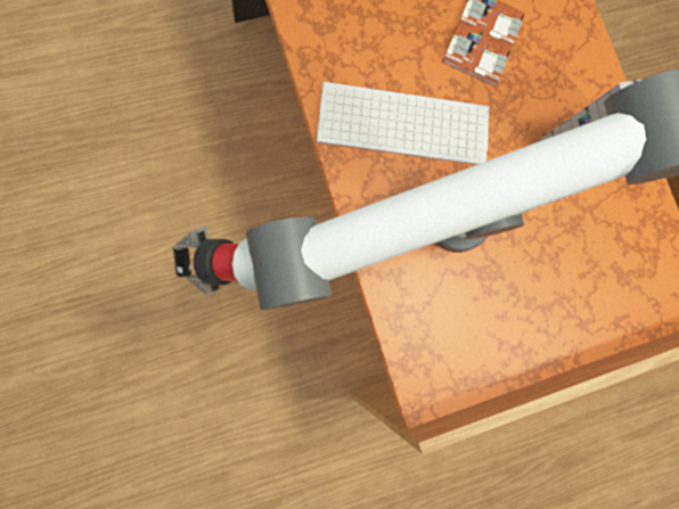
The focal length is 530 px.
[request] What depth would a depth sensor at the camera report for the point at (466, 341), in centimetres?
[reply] Seen from the camera, the point at (466, 341) lies at a depth of 106.4 cm.
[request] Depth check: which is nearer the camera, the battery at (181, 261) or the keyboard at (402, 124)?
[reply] Between the battery at (181, 261) and the keyboard at (402, 124), the one more in the foreground is the battery.
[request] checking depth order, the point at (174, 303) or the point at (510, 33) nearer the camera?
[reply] Between the point at (174, 303) and the point at (510, 33), the one more in the foreground is the point at (510, 33).
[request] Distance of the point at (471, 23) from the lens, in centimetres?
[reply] The range from the camera to the point at (471, 23) is 115.2 cm.
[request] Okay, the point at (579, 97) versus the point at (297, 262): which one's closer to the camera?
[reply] Weighing the point at (579, 97) against the point at (297, 262) for camera distance, the nearer is the point at (297, 262).
